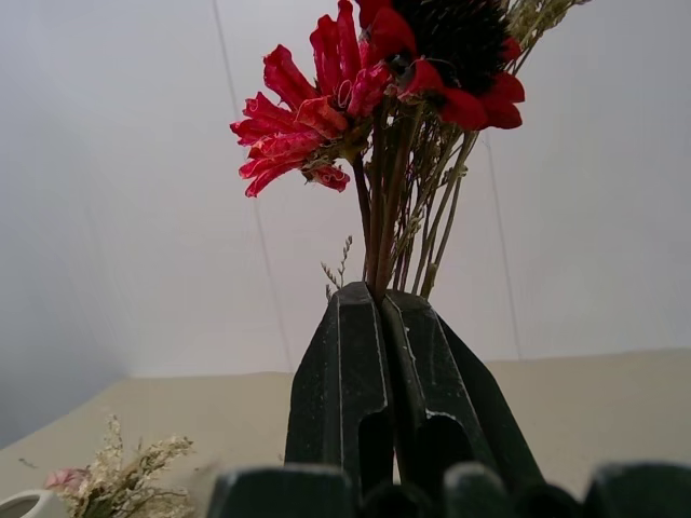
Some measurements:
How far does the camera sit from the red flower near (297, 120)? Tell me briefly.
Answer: Its depth is about 4.1 inches.
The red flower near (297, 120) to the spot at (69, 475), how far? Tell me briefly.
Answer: I get 16.4 inches.
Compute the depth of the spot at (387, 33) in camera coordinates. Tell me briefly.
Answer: About 3.5 inches.
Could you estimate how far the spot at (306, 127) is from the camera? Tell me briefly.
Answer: 4.1 inches, roughly.
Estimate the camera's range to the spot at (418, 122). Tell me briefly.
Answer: The spot at (418, 122) sits about 3.9 inches away.
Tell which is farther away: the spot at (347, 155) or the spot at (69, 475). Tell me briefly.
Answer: The spot at (69, 475) is the farther one.
